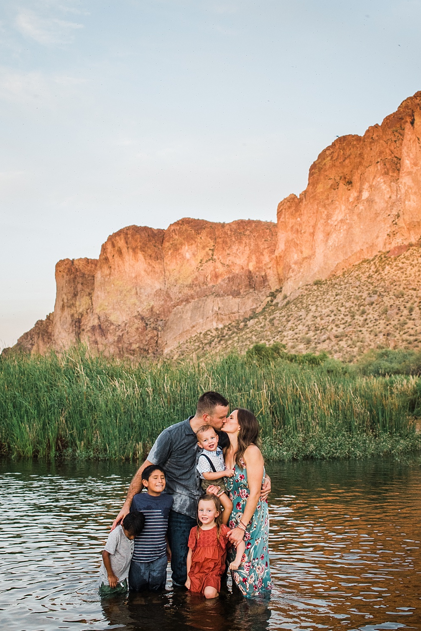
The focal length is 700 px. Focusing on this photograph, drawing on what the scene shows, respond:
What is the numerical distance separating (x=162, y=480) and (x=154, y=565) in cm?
65

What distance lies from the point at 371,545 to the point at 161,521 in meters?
2.67

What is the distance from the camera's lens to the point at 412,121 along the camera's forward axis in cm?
6081

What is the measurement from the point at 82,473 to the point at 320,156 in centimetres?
6286

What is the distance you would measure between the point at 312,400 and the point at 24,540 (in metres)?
9.16

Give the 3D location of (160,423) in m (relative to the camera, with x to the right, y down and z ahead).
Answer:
(-1.01, 2.19, 14.05)

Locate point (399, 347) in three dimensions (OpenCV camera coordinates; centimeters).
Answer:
(1232, 208, 4565)

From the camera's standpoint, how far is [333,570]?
5.87 m

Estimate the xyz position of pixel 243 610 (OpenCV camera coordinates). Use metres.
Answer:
(0.23, 2.03, 4.78)

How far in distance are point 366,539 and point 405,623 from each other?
8.18ft

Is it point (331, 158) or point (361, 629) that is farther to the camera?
point (331, 158)

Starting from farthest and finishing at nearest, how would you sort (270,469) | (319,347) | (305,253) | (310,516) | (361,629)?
(305,253), (319,347), (270,469), (310,516), (361,629)

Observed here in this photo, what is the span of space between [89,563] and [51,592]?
83 centimetres

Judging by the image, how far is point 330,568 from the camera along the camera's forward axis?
234 inches

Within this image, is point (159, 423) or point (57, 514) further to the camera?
point (159, 423)

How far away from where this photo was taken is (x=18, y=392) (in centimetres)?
1441

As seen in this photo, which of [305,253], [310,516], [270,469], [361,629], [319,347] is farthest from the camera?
[305,253]

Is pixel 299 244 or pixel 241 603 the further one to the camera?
pixel 299 244

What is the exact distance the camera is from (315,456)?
14202mm

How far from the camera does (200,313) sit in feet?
252

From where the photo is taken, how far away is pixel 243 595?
16.5 ft

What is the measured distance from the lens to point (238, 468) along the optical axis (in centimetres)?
501

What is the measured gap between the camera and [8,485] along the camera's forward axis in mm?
10411
